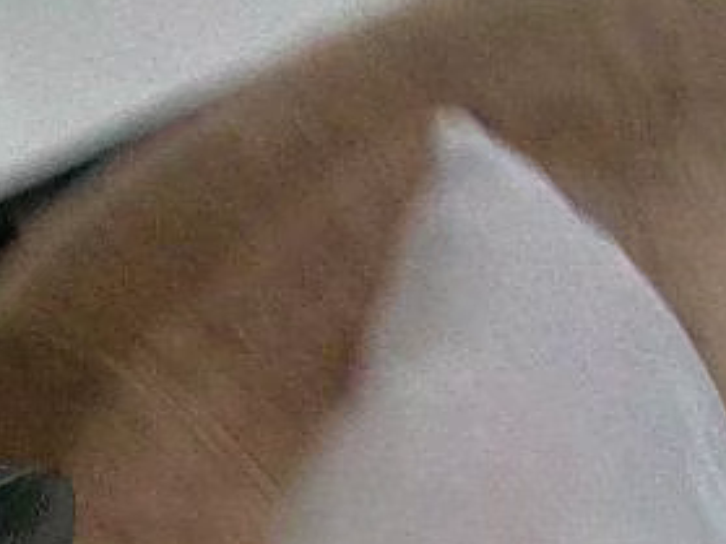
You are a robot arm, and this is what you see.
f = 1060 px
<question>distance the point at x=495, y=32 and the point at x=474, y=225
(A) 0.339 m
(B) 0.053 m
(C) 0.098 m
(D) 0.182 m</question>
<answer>(C)</answer>
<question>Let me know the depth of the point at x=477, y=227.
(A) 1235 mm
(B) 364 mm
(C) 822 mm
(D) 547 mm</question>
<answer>(B)</answer>
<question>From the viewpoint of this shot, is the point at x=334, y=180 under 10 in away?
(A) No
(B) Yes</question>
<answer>(A)</answer>
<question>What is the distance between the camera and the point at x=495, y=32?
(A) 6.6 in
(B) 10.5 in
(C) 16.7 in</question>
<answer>(C)</answer>
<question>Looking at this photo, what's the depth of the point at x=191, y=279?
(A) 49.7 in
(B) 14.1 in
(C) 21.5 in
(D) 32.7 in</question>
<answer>(B)</answer>
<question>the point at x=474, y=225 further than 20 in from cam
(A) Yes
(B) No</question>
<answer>(B)</answer>
